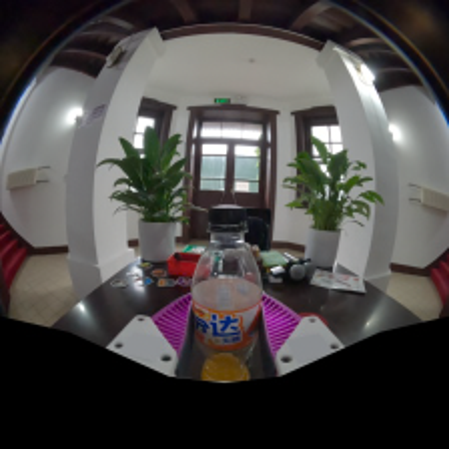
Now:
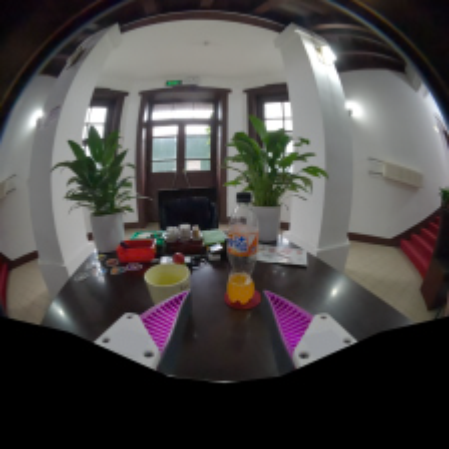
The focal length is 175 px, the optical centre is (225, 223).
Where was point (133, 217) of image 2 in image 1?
[179, 231]
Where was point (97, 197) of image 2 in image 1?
[150, 202]
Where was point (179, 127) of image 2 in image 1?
[228, 146]
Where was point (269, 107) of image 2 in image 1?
[316, 130]
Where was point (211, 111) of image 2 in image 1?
[260, 132]
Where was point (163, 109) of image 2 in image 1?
[212, 127]
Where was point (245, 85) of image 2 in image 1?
[293, 107]
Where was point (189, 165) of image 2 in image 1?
[237, 186]
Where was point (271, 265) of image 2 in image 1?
[330, 291]
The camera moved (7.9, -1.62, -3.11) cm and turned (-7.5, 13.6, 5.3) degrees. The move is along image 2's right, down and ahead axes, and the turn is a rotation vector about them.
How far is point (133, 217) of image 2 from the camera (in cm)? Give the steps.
In image 1: (179, 231)
Lens distortion: too large to triangulate
Depth by eye ≈ 342.4 cm
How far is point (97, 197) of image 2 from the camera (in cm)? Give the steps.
In image 1: (150, 202)
Lens distortion: too large to triangulate
Depth by eye ≈ 53.4 cm
